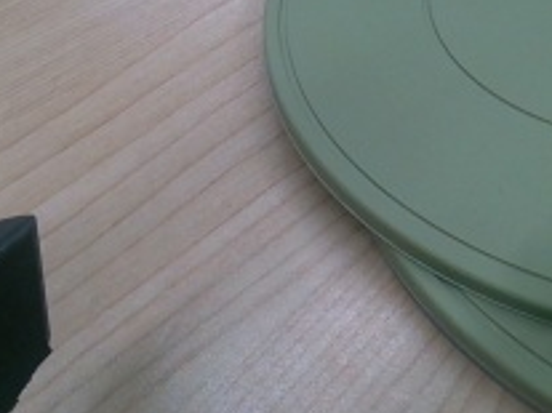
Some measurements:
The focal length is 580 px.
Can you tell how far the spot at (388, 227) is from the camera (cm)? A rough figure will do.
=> 10 cm
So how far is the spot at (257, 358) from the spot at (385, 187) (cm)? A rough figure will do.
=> 4 cm
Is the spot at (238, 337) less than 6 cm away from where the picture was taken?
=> no
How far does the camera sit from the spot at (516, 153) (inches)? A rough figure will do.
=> 4 in
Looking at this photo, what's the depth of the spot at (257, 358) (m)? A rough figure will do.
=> 0.11 m
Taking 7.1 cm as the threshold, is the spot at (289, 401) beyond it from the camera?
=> yes
